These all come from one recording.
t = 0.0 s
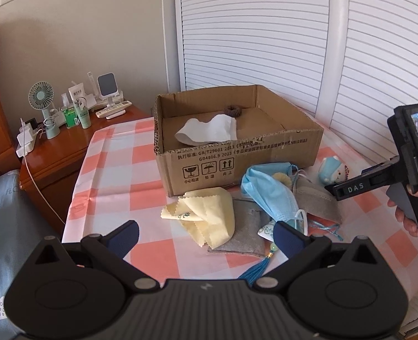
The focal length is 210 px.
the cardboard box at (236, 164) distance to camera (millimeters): 278
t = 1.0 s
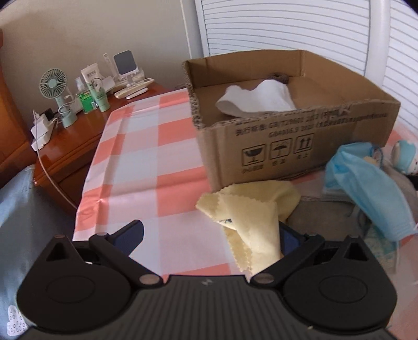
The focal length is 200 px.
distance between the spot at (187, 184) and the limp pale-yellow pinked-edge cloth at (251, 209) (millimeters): 92
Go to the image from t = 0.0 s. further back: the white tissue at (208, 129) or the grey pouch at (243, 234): white tissue
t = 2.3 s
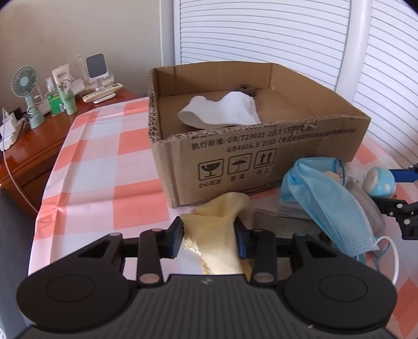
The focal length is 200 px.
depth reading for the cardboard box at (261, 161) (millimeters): 161
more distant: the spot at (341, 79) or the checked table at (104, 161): spot at (341, 79)
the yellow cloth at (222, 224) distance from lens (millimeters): 115
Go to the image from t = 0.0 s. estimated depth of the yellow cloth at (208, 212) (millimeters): 229
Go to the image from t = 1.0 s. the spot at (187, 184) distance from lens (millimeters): 201
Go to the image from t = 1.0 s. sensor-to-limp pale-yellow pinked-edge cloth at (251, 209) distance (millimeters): 124
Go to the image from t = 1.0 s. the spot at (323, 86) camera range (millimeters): 291
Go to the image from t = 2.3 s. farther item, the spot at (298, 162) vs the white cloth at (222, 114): white cloth at (222, 114)
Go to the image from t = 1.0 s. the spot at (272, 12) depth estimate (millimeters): 425
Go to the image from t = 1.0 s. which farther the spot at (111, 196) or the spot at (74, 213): spot at (74, 213)
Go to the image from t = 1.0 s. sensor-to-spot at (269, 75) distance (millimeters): 328
